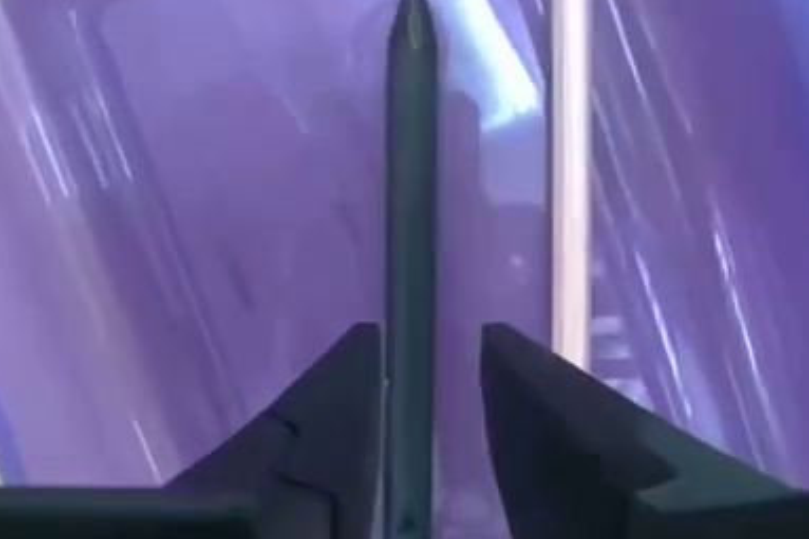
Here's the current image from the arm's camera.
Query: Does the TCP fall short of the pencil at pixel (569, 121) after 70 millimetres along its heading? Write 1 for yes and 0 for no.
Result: 0
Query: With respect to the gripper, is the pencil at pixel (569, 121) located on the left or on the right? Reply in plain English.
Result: It's right for the pencil at pixel (569, 121).
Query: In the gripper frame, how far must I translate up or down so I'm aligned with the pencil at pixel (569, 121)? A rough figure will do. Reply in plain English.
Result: 30 millimetres up in the wrist view.
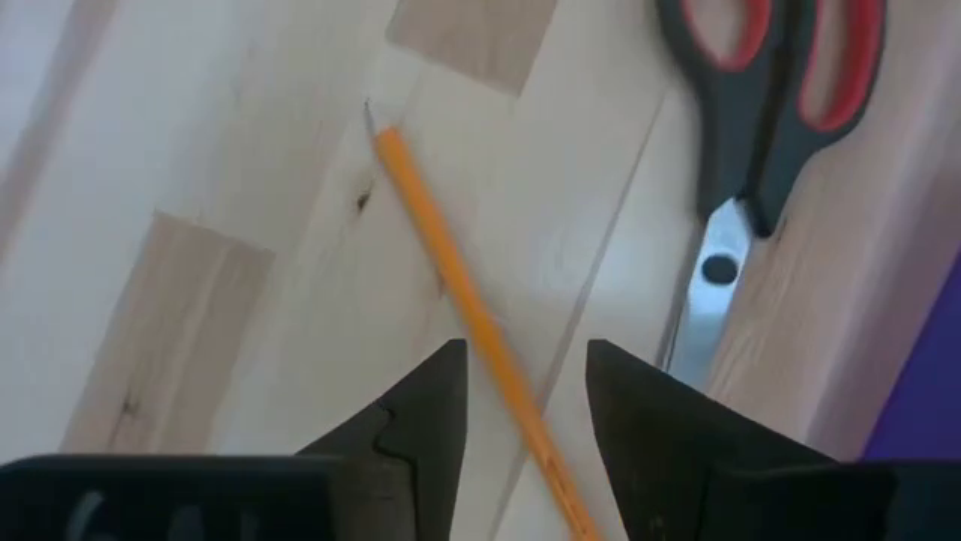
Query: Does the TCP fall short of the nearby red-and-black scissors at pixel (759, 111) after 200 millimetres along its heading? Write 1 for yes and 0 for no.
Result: 0
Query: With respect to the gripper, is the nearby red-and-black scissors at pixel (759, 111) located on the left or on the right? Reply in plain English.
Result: It's right for the nearby red-and-black scissors at pixel (759, 111).
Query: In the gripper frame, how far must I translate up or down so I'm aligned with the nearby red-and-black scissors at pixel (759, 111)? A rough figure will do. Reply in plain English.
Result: 50 millimetres up in the wrist view.
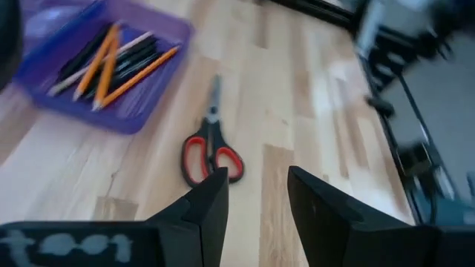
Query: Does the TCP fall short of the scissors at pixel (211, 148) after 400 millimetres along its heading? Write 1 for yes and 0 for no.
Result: 0
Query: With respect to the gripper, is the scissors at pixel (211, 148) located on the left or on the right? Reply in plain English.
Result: It's left for the scissors at pixel (211, 148).
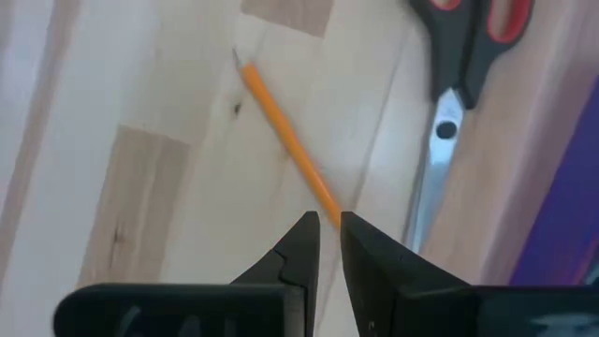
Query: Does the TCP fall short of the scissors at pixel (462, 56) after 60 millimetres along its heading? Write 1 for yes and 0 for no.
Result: 1
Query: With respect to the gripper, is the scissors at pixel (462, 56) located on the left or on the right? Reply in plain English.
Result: It's right for the scissors at pixel (462, 56).
